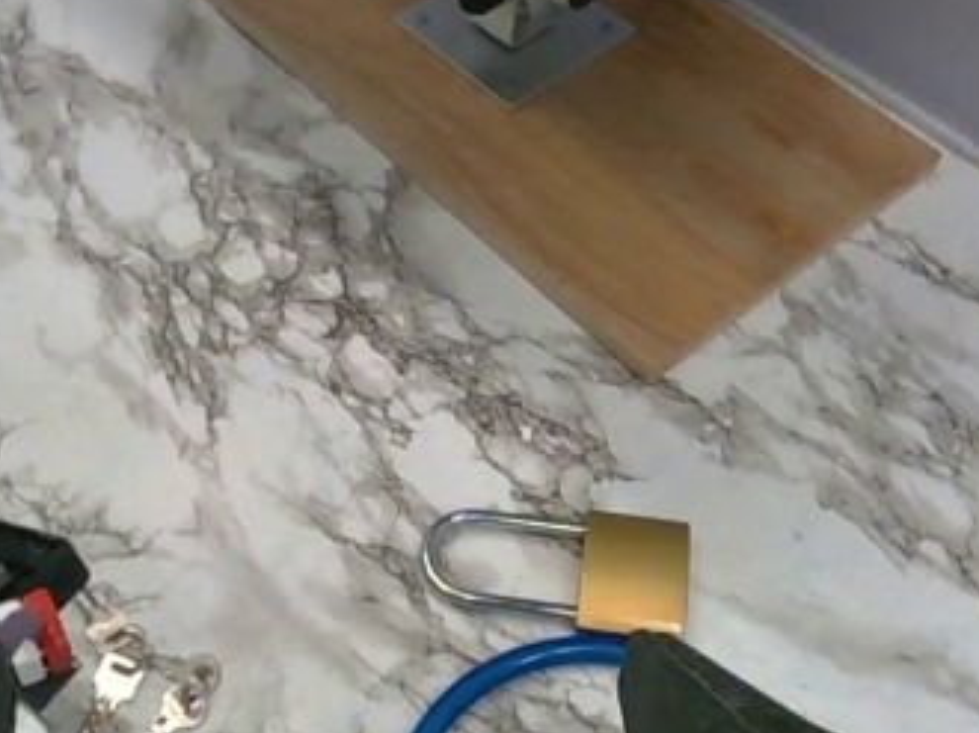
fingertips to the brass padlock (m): 0.370
